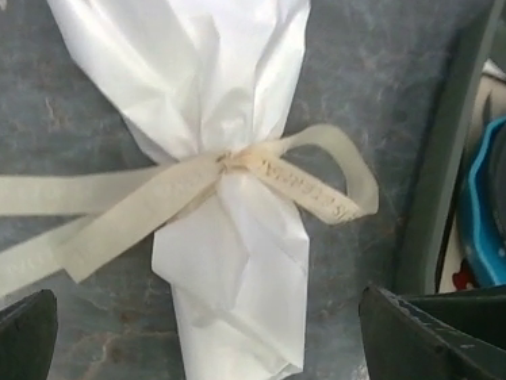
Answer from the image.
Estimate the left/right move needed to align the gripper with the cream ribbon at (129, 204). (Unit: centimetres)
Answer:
left 4.7
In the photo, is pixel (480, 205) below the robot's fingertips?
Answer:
no
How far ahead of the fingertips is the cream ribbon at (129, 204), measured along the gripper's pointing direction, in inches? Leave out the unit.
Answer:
5.2
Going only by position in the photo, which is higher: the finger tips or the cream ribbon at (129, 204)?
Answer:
the cream ribbon at (129, 204)
